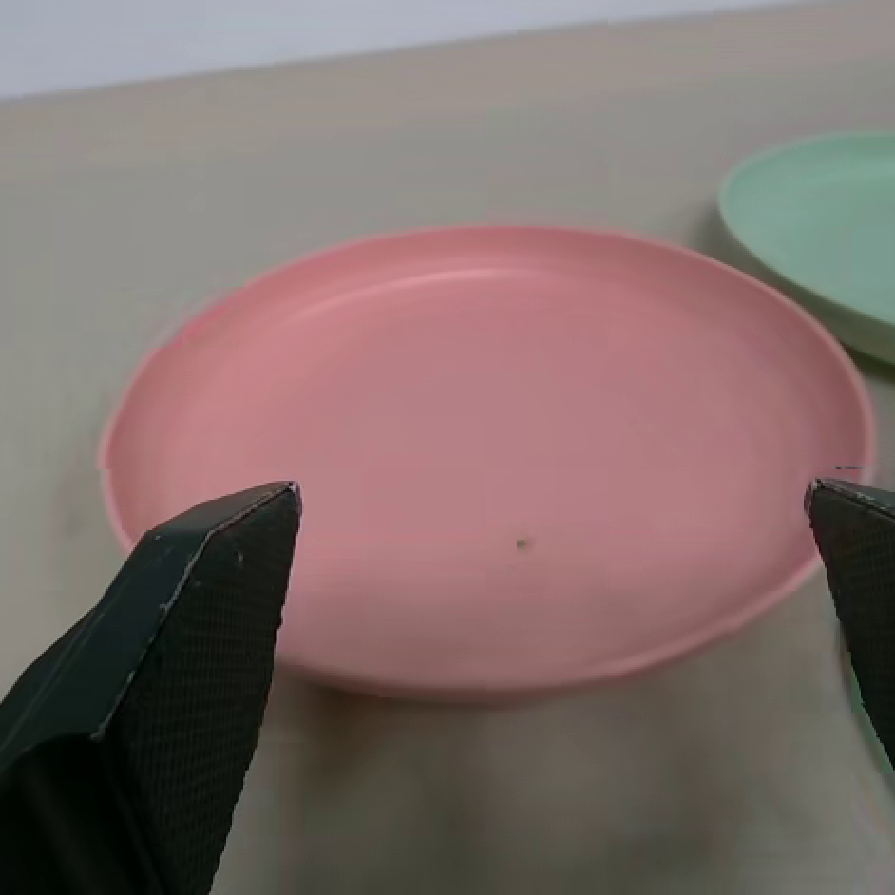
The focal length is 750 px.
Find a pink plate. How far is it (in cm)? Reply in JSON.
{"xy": [489, 439], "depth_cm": 20.8}
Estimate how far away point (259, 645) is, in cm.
8.7
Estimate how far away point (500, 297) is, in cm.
26.3
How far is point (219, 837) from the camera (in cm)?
7.4
